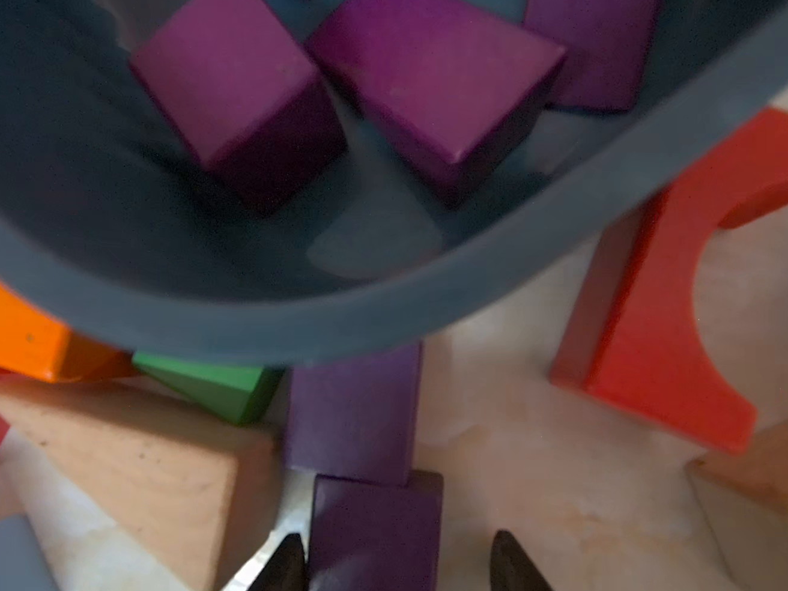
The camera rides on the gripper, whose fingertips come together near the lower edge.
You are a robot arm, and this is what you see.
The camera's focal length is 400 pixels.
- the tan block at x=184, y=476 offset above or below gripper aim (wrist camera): up by 0.030m
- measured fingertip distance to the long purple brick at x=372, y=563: 0.011m
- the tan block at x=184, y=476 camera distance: 0.077m
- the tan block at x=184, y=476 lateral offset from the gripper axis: left by 0.040m
